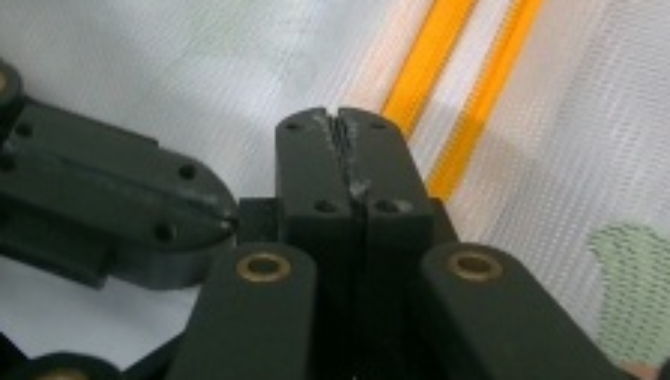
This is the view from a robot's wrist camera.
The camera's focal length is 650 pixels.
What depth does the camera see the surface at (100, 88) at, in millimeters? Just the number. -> 143
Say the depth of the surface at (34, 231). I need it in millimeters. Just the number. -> 101
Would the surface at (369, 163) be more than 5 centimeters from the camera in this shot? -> yes
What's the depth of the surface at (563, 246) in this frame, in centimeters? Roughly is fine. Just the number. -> 10
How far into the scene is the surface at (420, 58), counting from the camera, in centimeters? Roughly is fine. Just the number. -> 12
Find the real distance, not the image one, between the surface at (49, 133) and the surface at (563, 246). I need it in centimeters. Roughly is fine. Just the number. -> 8
